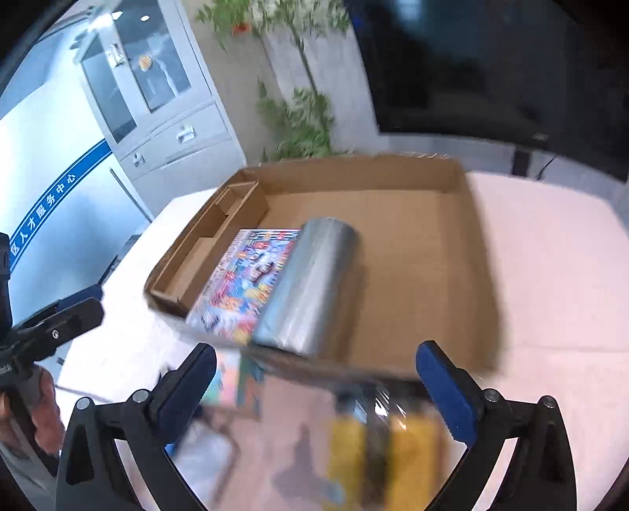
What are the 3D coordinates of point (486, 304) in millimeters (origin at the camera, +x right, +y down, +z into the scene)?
(192, 35, 219)

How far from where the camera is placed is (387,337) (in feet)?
0.901

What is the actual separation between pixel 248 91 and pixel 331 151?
48.8 centimetres

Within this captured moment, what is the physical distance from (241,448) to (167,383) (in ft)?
0.777

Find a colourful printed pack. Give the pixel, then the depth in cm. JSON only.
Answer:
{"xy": [244, 283], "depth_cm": 32.5}

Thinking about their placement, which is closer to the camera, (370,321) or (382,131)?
(370,321)

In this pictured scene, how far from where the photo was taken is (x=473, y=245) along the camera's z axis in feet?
0.908

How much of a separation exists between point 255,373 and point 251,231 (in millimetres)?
238

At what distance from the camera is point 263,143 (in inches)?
33.62

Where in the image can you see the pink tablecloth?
[550, 275]

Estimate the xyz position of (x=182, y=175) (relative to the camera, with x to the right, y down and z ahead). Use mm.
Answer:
(-595, -441, 928)

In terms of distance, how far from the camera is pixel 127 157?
0.935m

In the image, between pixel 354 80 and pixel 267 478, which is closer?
pixel 267 478

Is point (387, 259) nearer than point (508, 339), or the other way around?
point (508, 339)

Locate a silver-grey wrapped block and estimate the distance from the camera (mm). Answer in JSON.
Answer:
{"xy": [311, 283], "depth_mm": 256}

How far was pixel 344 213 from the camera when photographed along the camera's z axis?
17.51 inches

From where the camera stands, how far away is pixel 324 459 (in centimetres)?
20.3

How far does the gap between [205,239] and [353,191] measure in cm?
30.5

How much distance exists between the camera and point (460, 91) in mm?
465

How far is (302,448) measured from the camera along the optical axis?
0.217 metres

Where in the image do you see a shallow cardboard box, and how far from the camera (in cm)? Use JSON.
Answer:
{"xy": [464, 252], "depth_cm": 30.8}
